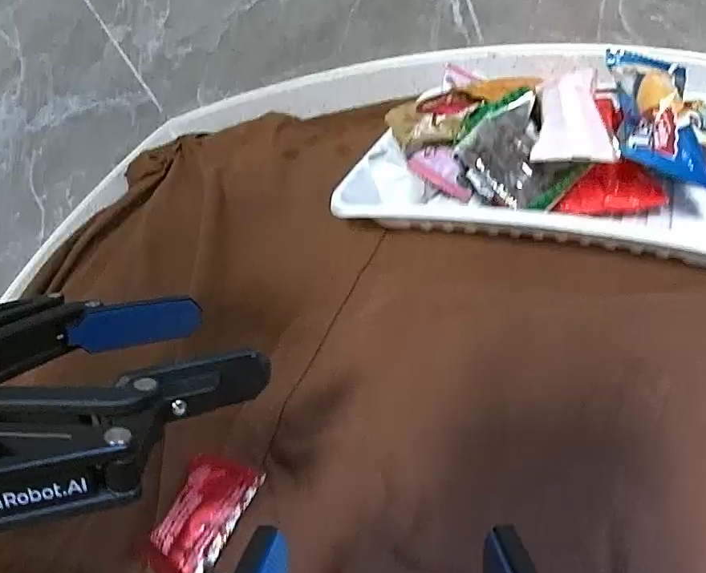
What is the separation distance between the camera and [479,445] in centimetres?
19.8

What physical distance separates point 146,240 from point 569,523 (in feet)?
1.537

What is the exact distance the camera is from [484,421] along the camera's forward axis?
206mm

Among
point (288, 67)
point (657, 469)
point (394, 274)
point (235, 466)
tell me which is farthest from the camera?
point (288, 67)

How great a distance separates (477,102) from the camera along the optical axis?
29.1cm

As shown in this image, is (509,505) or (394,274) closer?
(509,505)

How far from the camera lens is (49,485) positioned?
0.087 metres

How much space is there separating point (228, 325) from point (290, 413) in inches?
3.84

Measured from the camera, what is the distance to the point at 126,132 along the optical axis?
607 millimetres

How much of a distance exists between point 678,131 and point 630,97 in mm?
50

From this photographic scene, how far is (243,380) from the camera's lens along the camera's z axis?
13.4 centimetres

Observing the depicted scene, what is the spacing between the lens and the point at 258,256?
0.369 metres

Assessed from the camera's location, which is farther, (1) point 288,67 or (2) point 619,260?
(1) point 288,67

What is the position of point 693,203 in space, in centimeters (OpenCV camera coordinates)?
(20.5, -6.5, 25.0)

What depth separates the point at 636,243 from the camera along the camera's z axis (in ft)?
0.753

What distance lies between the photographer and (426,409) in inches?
8.76

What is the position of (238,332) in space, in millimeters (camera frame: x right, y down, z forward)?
(-75, 29, 316)

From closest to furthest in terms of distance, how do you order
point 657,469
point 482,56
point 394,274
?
point 657,469, point 394,274, point 482,56

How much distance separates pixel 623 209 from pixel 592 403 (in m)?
0.120

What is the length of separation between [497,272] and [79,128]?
21.90 inches

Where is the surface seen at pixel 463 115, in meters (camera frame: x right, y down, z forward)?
(0.066, -0.111, 0.293)

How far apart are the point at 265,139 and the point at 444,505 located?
448mm

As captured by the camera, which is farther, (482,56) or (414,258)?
(482,56)
